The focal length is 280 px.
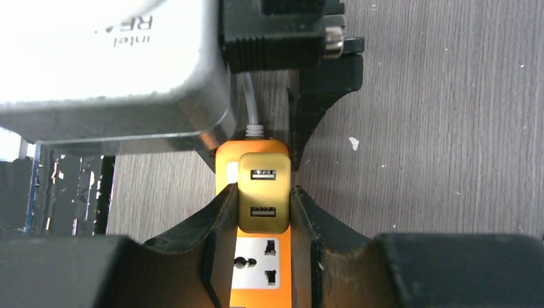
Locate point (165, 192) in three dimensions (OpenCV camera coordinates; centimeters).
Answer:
(-8.3, 2.8, 22.4)

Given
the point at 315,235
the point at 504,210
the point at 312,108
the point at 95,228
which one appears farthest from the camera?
the point at 95,228

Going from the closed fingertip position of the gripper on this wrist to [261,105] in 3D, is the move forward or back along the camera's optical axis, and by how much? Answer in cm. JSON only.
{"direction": "forward", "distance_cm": 6.9}

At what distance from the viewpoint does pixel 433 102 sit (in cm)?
20.4

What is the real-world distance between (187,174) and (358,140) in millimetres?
137

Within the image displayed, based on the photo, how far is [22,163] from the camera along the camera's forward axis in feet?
0.773

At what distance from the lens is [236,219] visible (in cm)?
13.1

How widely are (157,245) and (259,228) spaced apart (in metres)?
0.069

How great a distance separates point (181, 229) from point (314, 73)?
69mm

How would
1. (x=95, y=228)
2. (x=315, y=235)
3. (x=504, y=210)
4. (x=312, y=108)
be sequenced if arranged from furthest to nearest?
1. (x=95, y=228)
2. (x=504, y=210)
3. (x=312, y=108)
4. (x=315, y=235)

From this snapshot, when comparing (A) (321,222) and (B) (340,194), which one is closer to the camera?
(A) (321,222)

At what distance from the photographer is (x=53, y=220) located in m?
0.233

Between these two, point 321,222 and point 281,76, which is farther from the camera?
point 281,76

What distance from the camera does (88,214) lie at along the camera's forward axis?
0.755ft

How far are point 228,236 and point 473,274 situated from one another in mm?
88

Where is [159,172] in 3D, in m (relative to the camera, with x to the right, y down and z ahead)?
(-0.089, 0.012, 0.225)

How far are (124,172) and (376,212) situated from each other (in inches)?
7.99

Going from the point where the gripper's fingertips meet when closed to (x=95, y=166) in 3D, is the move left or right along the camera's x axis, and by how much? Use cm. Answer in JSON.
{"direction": "left", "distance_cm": 14.3}

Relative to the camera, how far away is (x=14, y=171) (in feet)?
0.775

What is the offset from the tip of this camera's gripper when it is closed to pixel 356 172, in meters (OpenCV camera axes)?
(0.069, -0.006, 0.059)

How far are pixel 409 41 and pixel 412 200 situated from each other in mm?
120

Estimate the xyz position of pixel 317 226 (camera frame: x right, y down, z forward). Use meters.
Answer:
(0.016, 0.022, 0.088)

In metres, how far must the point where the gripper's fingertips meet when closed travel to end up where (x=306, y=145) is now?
0.077

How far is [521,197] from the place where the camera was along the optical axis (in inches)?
7.67

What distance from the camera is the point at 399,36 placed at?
209 mm

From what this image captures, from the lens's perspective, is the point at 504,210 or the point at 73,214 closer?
the point at 504,210

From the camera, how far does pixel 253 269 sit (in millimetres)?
177
